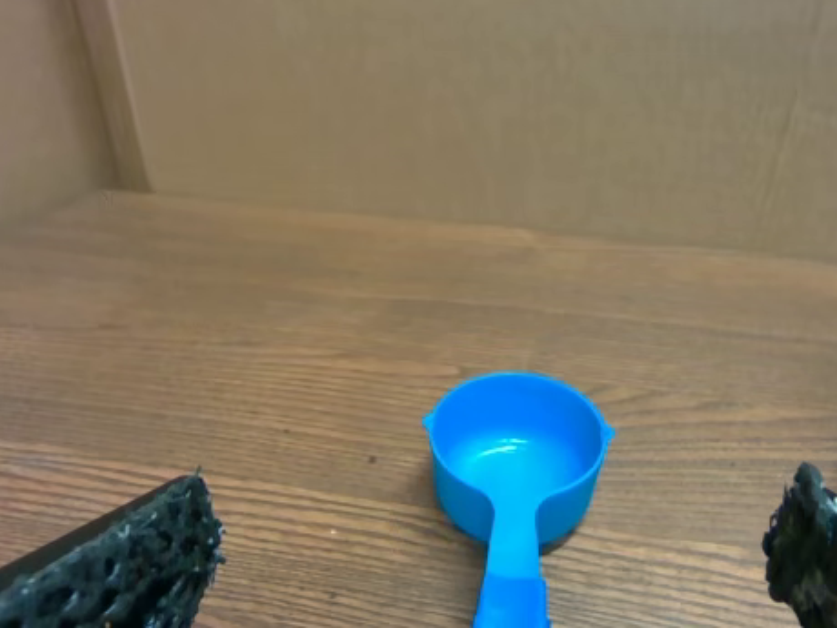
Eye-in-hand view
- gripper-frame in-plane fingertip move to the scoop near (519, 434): Right by 0.7 cm, down by 14.3 cm.
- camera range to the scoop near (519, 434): 33.6 cm.
